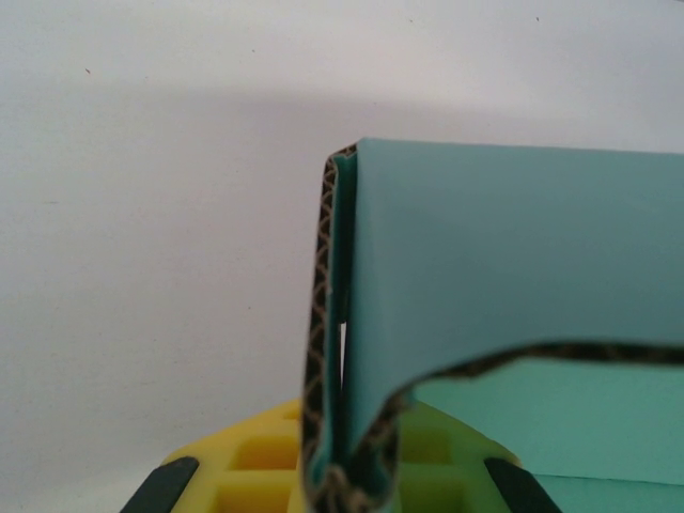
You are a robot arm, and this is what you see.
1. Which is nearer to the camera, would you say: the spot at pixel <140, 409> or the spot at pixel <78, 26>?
the spot at pixel <140, 409>
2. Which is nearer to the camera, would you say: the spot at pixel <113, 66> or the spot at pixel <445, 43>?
the spot at pixel <113, 66>
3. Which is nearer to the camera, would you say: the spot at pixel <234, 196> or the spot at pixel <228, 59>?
the spot at pixel <234, 196>
